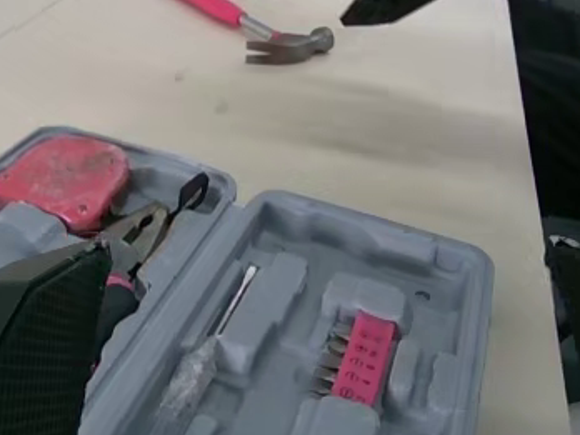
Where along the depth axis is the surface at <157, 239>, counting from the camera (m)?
From where the picture was taken, the surface at <157, 239> is about 0.297 meters away.

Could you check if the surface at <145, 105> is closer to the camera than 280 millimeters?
no

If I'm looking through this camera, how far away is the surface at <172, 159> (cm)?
Looking through the camera, the surface at <172, 159> is about 33.7 centimeters away.

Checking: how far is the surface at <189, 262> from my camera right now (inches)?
The depth of the surface at <189, 262> is 11.2 inches.

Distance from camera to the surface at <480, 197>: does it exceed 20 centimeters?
yes

